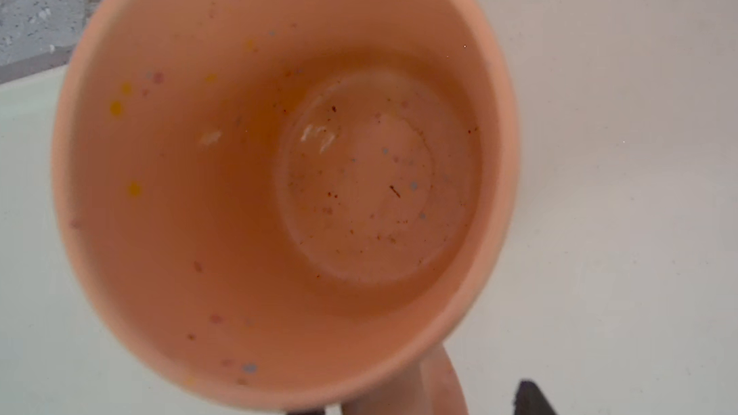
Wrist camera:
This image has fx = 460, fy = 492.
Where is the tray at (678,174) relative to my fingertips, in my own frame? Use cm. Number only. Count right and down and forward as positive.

(9.4, -0.7, 7.8)

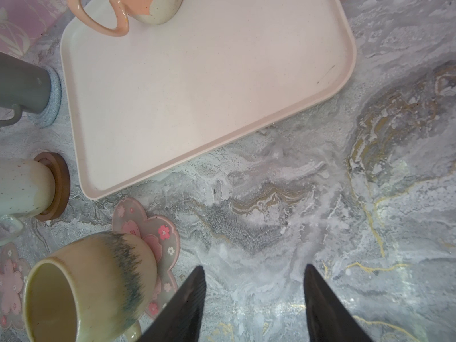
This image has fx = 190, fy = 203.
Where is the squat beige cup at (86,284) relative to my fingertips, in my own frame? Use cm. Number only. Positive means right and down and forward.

(-13.8, 6.8, 4.3)

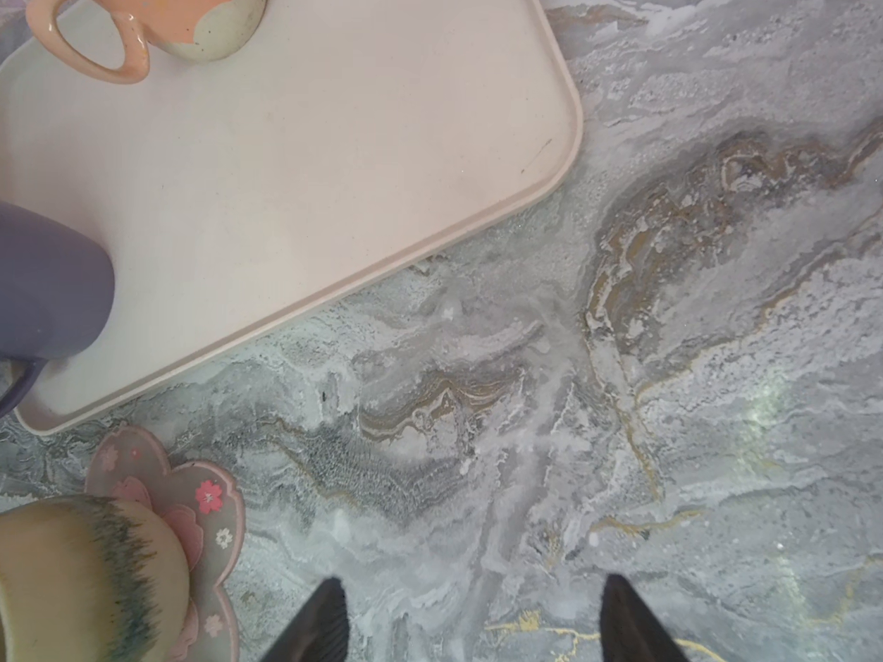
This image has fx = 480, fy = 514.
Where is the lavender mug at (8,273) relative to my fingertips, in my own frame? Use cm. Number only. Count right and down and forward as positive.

(-23.4, -0.3, 17.1)

